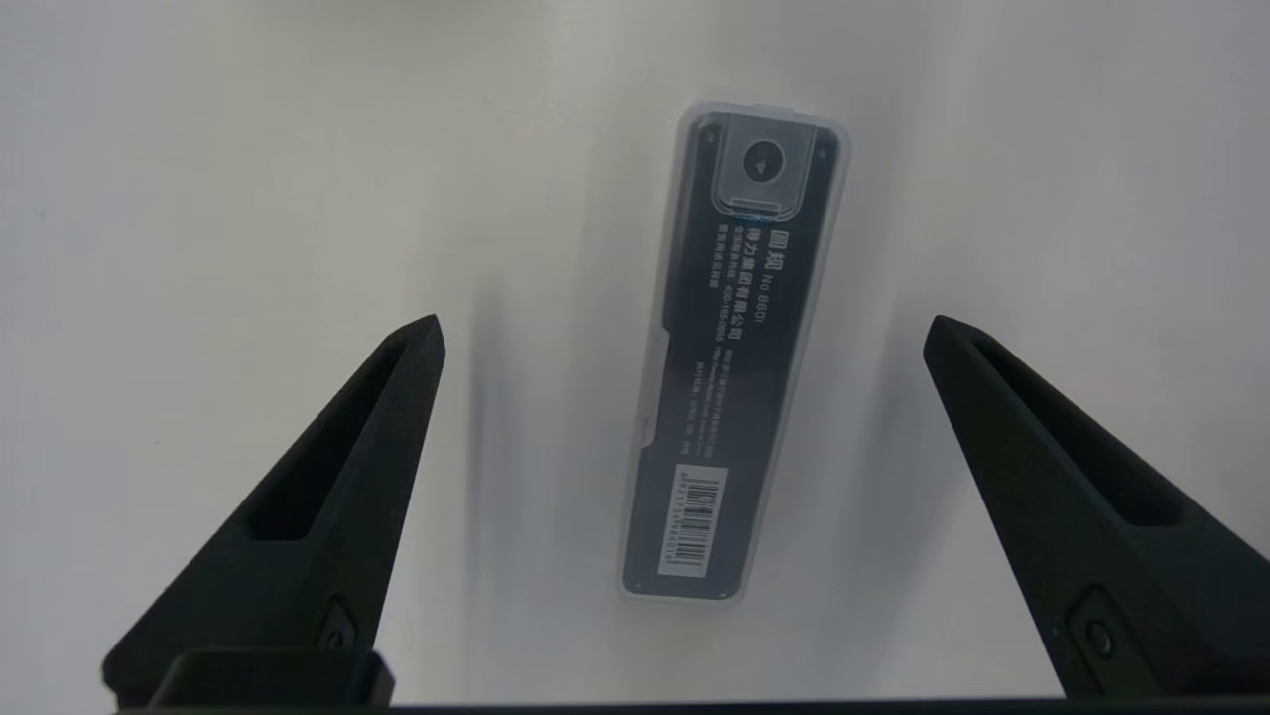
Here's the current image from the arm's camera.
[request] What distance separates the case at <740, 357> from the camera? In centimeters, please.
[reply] 15.3 centimeters.
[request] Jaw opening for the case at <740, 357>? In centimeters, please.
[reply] 3.4 centimeters.
